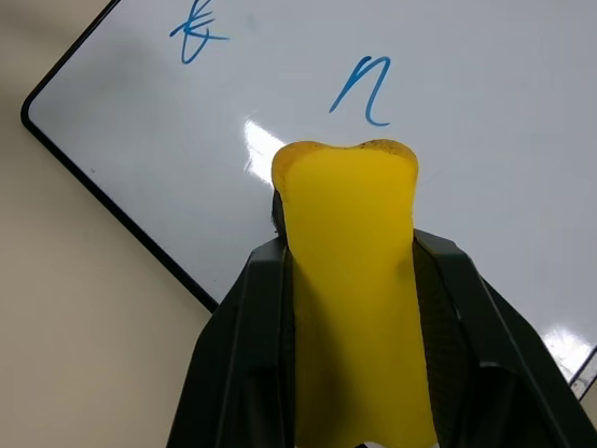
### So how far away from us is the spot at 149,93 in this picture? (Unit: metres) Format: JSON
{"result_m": 0.208}

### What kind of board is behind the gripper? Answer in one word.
Whiteboard

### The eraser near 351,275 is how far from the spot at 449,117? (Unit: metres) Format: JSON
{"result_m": 0.114}

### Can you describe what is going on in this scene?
A black gripper is holding a soft-looking yellow object in front of a glossy white panel with a dark edge. There are a couple of handwritten marks in blue on the panel. A plain beige area is visible beyond its edge.

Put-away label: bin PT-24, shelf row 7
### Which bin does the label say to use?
The label says to use bin PT-24.

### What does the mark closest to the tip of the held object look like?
It looks like a handwritten letter n.

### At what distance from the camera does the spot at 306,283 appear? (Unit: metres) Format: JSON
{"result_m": 0.089}

